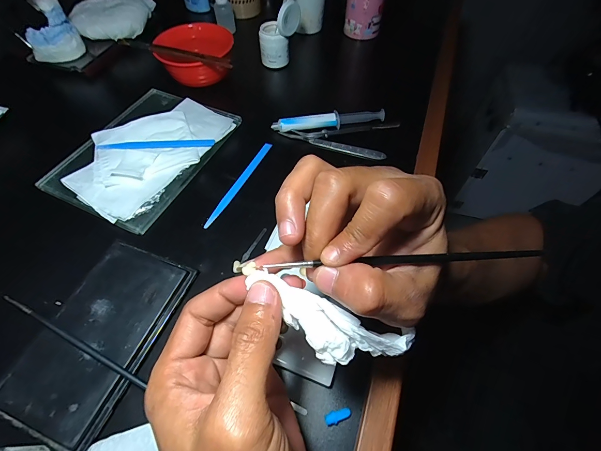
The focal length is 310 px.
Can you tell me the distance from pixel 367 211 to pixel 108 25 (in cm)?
56.3

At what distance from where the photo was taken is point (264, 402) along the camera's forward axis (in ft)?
0.410

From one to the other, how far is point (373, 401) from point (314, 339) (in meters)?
0.120

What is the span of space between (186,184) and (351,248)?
26.7 centimetres

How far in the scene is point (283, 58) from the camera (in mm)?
469

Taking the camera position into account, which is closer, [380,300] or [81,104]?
[380,300]

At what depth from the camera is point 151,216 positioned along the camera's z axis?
1.074 feet

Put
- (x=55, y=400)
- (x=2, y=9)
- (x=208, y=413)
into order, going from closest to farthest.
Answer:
1. (x=208, y=413)
2. (x=55, y=400)
3. (x=2, y=9)

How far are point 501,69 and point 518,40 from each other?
13.7 centimetres

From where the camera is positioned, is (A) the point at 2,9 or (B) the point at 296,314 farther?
(A) the point at 2,9

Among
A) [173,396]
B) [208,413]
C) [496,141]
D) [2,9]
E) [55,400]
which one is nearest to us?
[208,413]

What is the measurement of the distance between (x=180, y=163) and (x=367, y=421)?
1.024 feet

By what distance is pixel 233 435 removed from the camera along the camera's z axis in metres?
0.113

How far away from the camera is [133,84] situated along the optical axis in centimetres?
54.5

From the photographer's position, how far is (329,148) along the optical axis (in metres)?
0.387

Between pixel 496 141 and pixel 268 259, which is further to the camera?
pixel 496 141

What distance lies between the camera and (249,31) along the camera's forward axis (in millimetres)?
592

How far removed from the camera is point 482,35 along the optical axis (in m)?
0.838

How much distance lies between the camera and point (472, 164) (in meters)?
1.213

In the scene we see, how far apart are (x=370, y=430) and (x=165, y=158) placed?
33.4cm

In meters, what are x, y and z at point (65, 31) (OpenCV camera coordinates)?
(-0.340, -0.281, 0.445)

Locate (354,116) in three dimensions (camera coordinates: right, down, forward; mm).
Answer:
(70, -142, 399)

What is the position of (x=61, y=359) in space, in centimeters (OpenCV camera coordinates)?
(-18.6, 10.4, 23.9)
